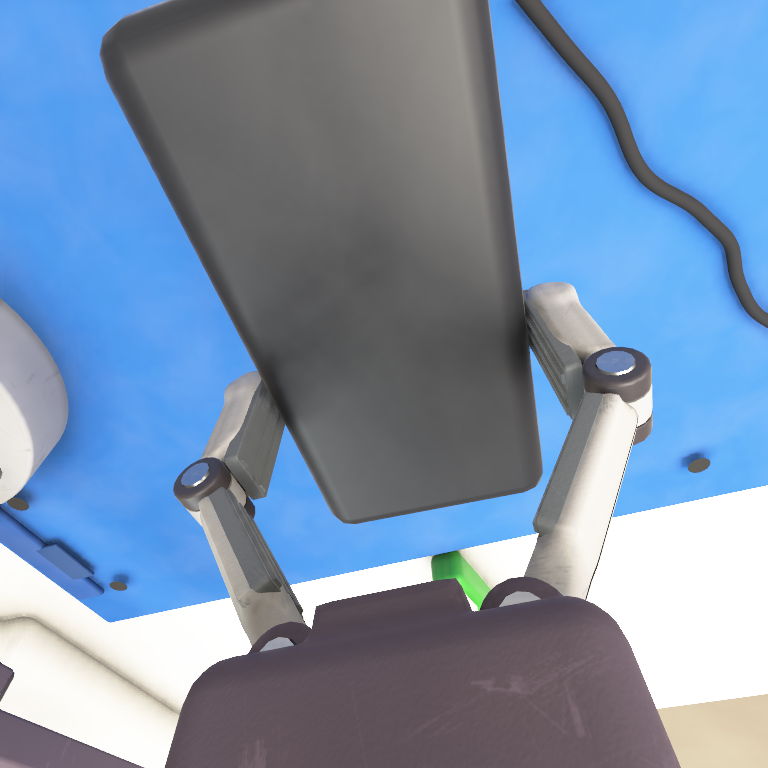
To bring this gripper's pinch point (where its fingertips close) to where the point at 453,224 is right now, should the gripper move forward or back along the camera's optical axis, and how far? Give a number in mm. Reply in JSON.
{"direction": "back", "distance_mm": 30}

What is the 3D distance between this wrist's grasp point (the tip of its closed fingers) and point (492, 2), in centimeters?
15.4

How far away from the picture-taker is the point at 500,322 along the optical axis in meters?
0.11

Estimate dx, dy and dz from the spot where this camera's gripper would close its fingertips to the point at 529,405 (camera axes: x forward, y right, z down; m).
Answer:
(0.001, 0.036, 0.009)

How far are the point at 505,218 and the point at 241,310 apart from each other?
0.06 m

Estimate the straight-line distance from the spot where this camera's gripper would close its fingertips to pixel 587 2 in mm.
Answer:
166

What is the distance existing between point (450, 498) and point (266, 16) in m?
0.12

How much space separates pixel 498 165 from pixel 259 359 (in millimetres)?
69

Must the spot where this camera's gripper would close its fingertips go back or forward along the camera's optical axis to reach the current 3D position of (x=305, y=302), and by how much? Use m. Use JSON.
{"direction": "back", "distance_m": 0.020}

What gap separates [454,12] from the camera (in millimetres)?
79

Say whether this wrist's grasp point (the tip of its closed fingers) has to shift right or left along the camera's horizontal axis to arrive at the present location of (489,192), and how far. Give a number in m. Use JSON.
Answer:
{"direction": "right", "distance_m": 0.018}

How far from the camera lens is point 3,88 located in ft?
0.65

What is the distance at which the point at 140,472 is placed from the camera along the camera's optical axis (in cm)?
33.1

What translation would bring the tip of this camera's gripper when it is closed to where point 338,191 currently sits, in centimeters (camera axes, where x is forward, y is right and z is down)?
(-3.4, -1.2, -3.4)

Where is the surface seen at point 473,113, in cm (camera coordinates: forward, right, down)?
(8.8, 1.6, -4.9)

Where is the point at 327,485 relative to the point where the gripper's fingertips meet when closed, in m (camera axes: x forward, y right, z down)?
(0.016, -0.020, 0.034)

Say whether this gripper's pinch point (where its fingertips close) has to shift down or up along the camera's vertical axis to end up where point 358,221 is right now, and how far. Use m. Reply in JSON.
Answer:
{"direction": "up", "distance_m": 0.029}

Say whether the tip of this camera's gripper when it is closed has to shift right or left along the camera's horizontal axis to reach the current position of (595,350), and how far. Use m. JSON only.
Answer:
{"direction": "right", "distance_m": 0.039}

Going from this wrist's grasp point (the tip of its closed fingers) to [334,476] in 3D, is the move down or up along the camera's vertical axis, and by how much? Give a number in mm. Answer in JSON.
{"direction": "down", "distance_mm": 31}

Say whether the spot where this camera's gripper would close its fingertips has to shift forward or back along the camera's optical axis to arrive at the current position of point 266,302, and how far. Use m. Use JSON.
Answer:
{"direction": "back", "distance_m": 0.020}
